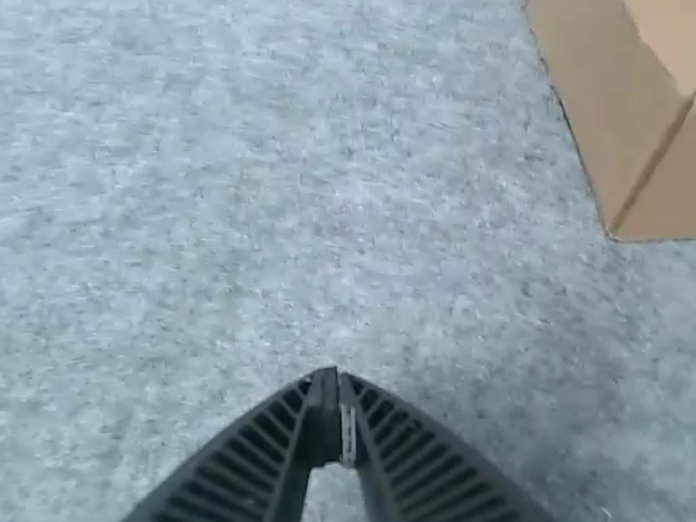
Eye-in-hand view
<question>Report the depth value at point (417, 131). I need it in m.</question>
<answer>0.167 metres.</answer>
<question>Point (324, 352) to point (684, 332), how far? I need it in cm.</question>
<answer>9.5 centimetres.</answer>
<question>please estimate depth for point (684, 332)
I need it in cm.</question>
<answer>15.8 centimetres.</answer>
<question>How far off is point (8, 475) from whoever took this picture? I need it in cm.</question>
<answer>12.3 centimetres.</answer>
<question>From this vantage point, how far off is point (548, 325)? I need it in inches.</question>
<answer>6.0 inches.</answer>
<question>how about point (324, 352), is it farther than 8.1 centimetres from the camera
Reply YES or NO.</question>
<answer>YES.</answer>
